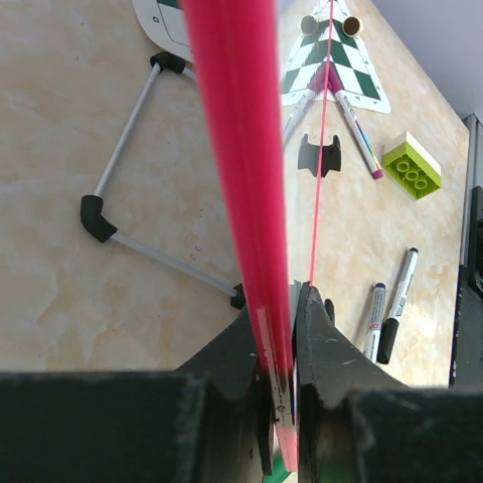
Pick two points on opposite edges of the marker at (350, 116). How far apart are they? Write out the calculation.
True size ≈ 12.6 cm
Opposite edges: (330, 74), (379, 178)
Size in the image = √((379 − 330)² + (178 − 74)²) = 115 px
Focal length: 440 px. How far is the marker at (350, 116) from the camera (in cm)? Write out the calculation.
Depth = focal length × true size ÷ size in the image = 440 × 12.6 ÷ 115 = 48.2 cm
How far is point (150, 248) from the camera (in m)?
0.245
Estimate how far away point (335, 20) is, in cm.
53.7
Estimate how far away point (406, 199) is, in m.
0.481
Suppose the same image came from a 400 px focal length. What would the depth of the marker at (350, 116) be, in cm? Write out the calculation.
Depth = focal length × true size ÷ size in the image = 400 × 12.6 ÷ 115 = 43.8 cm
